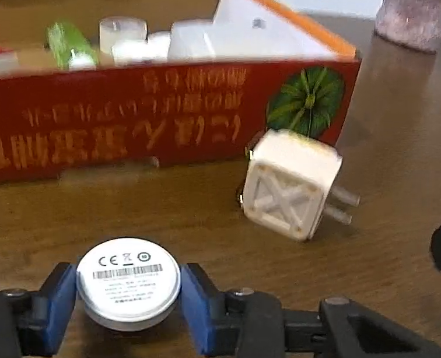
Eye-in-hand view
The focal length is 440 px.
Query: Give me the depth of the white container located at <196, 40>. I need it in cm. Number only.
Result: 25.3
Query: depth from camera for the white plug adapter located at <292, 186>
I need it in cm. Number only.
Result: 21.2
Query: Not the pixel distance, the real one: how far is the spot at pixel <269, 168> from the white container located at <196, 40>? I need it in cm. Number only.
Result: 9.5
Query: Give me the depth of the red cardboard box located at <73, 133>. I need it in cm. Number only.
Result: 22.1
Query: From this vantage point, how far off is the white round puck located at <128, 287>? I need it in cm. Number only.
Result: 14.4
